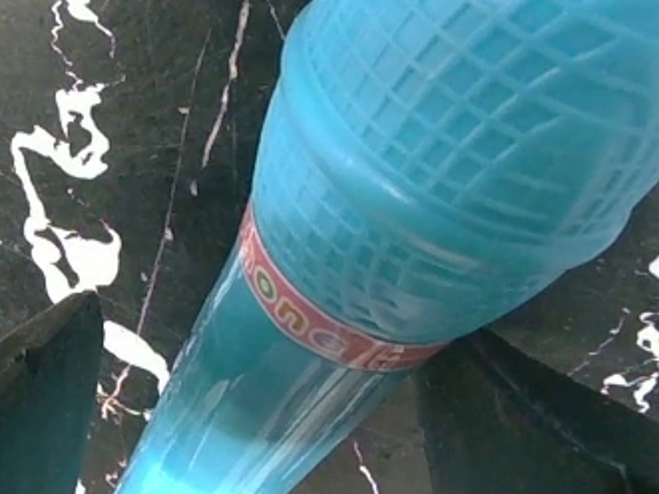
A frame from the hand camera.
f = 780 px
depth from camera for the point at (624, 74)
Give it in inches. About 2.7 inches
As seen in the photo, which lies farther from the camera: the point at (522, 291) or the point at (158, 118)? The point at (158, 118)
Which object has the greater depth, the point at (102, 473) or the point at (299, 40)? The point at (102, 473)
